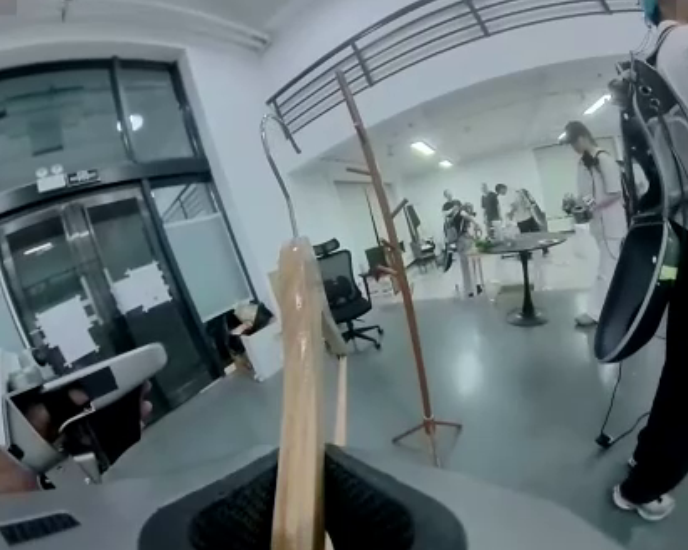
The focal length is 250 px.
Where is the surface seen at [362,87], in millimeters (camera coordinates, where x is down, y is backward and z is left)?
(-2570, -3195, -305)

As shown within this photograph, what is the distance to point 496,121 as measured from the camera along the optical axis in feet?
12.505

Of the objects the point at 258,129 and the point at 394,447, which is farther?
the point at 258,129

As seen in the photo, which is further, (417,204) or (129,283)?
(417,204)

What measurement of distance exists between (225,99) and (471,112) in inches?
140.38

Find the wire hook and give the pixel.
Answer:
(287, 191)

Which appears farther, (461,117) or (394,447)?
(461,117)

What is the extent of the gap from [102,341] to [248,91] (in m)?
4.268

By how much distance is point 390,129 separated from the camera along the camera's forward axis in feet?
11.642

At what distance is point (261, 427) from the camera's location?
174.1 centimetres

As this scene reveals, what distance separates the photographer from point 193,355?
103.05 inches

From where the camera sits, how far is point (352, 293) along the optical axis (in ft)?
9.690

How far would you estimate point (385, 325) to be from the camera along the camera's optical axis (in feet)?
10.442

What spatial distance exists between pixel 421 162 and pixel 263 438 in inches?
229.68

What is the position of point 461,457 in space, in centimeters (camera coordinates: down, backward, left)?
(92.2, -107.9, -64.9)

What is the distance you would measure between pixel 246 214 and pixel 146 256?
4.622 feet

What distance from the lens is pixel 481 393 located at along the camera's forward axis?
1.521 metres

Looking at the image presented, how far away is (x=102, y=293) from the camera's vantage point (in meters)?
1.940
